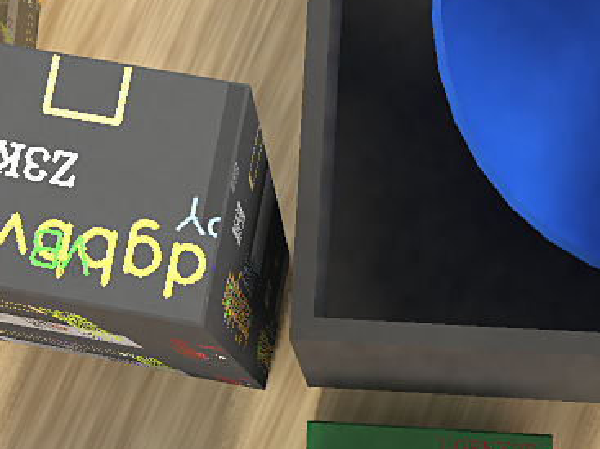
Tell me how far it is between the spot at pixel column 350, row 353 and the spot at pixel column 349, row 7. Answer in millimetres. 233 millimetres
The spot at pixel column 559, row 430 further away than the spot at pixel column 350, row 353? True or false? true
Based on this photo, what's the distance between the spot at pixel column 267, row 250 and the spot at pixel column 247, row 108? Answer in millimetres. 135 millimetres
